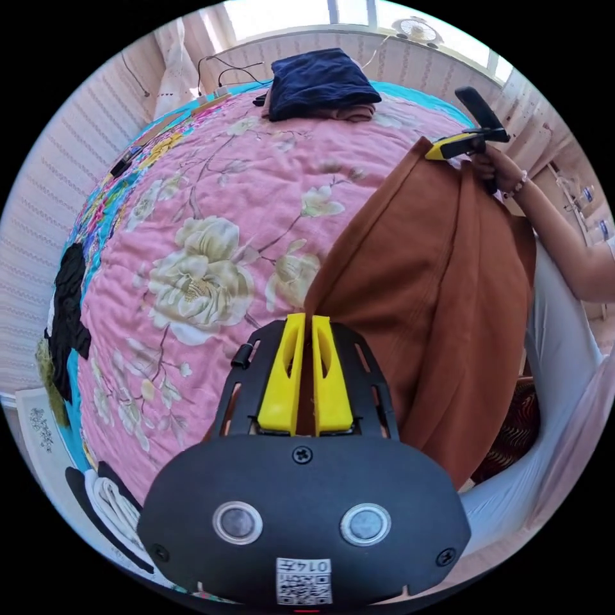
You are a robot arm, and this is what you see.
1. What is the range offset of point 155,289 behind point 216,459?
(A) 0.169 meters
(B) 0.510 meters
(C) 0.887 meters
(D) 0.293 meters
A
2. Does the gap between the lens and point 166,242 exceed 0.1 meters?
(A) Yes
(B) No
A
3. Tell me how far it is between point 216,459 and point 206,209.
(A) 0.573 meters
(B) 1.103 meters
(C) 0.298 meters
C
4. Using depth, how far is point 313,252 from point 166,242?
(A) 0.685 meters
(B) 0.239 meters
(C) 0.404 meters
B
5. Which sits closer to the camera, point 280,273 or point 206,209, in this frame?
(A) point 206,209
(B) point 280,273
B
